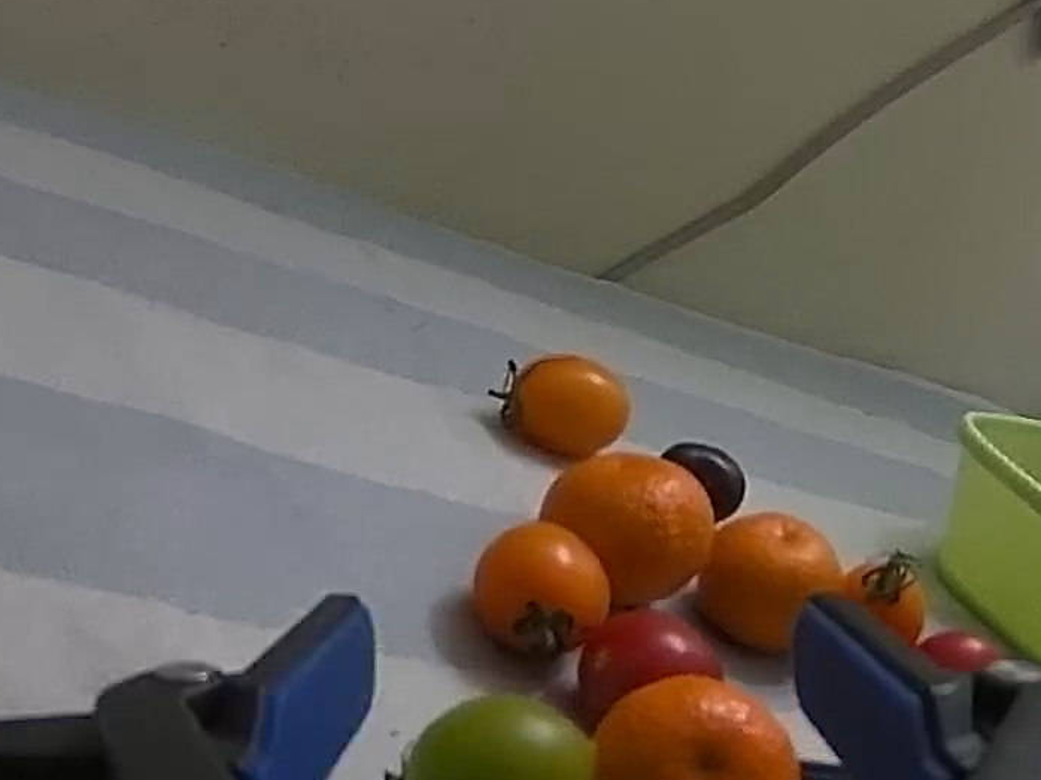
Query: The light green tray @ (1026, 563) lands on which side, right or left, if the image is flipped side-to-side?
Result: Left
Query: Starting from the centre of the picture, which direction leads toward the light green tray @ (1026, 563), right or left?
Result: Right
